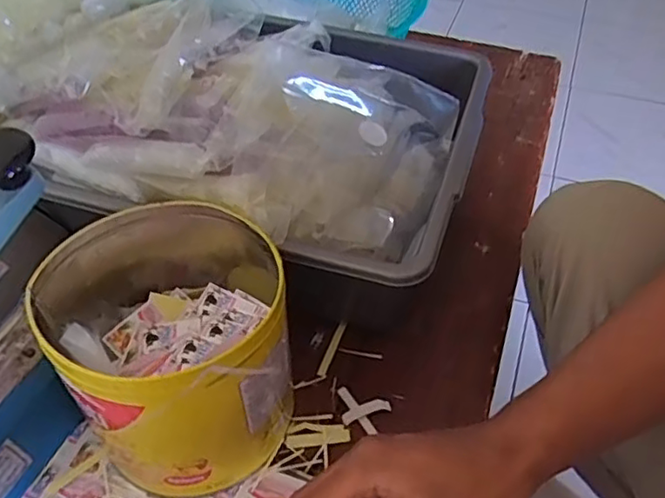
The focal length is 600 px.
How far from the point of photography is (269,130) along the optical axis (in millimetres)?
444

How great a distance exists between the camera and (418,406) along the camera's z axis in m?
0.490

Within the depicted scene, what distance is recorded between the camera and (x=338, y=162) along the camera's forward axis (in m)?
0.476

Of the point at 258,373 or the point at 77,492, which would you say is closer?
the point at 258,373

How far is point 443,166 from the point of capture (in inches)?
20.69

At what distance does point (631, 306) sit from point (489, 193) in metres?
0.307

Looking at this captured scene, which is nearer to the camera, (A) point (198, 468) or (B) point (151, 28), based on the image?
(A) point (198, 468)

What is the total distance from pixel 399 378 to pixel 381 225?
0.427ft

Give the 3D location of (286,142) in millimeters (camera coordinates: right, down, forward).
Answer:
(-34, -80, 456)

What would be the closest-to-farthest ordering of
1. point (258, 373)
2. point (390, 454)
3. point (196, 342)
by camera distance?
point (390, 454)
point (258, 373)
point (196, 342)

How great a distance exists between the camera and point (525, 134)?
712 millimetres

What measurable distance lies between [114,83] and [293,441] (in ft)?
1.026

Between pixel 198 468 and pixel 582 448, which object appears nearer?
pixel 582 448

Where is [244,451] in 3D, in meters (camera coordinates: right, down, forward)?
(-0.061, 0.142, 0.428)

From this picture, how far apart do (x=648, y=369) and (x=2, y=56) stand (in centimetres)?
57.5

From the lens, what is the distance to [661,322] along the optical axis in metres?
0.344

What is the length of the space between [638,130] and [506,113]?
0.608 meters

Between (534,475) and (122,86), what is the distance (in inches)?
15.65

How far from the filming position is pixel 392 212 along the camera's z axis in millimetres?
496

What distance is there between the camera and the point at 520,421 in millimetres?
330

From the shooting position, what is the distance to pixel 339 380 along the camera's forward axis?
1.663ft

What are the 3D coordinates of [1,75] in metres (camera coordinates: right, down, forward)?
(-0.295, -0.156, 0.556)

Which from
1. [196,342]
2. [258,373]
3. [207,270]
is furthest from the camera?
[207,270]
